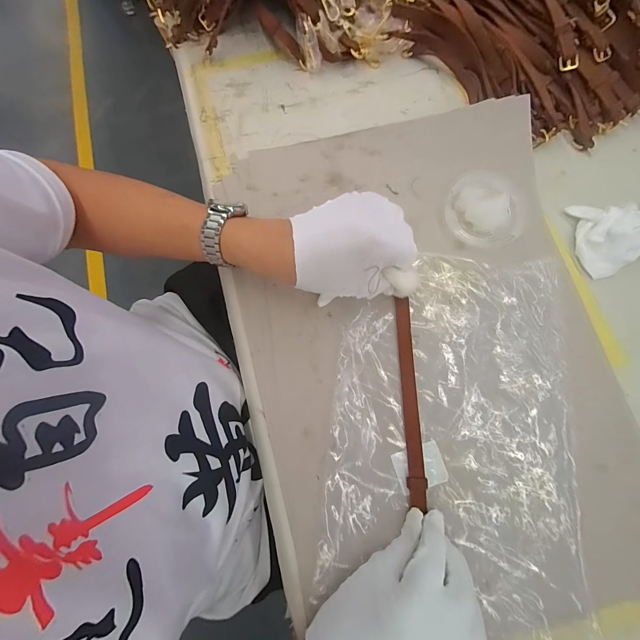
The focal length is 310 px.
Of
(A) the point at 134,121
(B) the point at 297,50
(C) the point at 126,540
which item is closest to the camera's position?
(C) the point at 126,540

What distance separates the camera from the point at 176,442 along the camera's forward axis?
0.859 feet

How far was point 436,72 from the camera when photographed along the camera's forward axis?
0.482 m

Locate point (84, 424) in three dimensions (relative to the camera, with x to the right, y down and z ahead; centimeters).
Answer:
(-14.8, 6.6, 19.7)

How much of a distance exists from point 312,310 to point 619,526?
370 millimetres

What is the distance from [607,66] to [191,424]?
0.684m

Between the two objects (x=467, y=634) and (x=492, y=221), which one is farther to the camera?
(x=492, y=221)

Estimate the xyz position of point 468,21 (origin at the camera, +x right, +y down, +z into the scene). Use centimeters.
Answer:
(22.3, -44.7, 46.8)

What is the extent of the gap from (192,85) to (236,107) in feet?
0.255

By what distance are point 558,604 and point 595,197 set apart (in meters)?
0.472

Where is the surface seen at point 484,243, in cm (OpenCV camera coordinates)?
(20.7, -9.6, 39.3)

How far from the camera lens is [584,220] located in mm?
392

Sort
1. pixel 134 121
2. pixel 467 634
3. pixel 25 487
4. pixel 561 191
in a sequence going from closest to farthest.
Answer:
pixel 25 487 < pixel 467 634 < pixel 561 191 < pixel 134 121

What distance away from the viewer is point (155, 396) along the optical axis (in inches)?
10.07

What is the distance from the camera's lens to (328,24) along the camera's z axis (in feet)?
1.479

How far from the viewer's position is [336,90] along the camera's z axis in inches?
18.72

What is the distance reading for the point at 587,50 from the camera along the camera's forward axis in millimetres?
427

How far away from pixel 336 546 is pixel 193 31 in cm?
73.6

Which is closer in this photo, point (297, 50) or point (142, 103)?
point (297, 50)

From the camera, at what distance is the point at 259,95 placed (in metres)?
0.468

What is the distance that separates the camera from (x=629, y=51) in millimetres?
423

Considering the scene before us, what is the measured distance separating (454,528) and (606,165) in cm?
50.9

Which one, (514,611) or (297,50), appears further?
(297,50)
